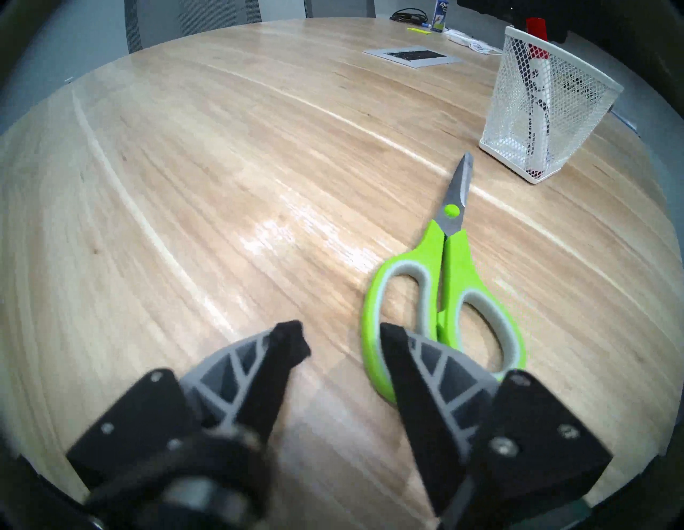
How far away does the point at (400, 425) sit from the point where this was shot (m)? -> 0.097
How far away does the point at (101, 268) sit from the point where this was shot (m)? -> 0.125
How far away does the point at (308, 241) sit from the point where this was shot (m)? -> 0.150
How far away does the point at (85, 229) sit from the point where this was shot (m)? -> 0.140
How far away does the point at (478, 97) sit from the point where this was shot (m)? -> 0.349
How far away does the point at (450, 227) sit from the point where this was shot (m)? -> 0.152
